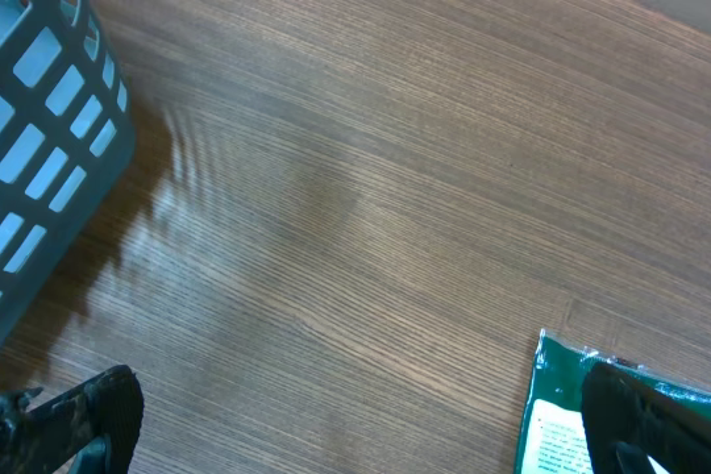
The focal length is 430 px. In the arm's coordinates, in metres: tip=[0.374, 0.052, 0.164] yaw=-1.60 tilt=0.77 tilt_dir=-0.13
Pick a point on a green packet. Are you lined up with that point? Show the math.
Green packet: at (552, 453)
Spot straight below the gripper: (333, 378)
Error right in the image ~ 0.134 m
Error up in the image ~ -0.043 m
Image right, in the arm's axes = (cos(yaw), sin(yaw)) = (cos(-1.60), sin(-1.60)) = (-0.029, -1.000)
Image up, in the arm's axes = (-sin(yaw), cos(yaw)) = (1.000, -0.029)
Move = error right * image right + error up * image up = 0.134 * (-0.029, -1.000) + (-0.043) * (1.000, -0.029) = (-0.047, -0.133) m
Goal = tip + move = (0.374, 0.052) + (-0.047, -0.133) = (0.327, -0.081) m
Distance to move = sqrt((-0.047)**2 + (-0.133)**2) = 0.141 m
Lined up (within 0.02 m)? 0.141 >= 0.02, so no
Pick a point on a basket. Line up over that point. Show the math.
Basket: at (37, 127)
Spot straight below the gripper: (333, 378)
Error right in the image ~ -0.137 m
Error up in the image ~ 0.104 m
Image right, in the arm's axes = (cos(yaw), sin(yaw)) = (cos(-1.60), sin(-1.60)) = (-0.029, -1.000)
Image up, in the arm's axes = (-sin(yaw), cos(yaw)) = (1.000, -0.029)
Move = error right * image right + error up * image up = -0.137 * (-0.029, -1.000) + 0.104 * (1.000, -0.029) = (0.108, 0.134) m
Goal = tip + move = (0.374, 0.052) + (0.108, 0.134) = (0.482, 0.186) m
Distance to move = sqrt(0.108**2 + 0.134**2) = 0.172 m
Lined up before moving (within 0.02 m)? 0.172 >= 0.02, so no
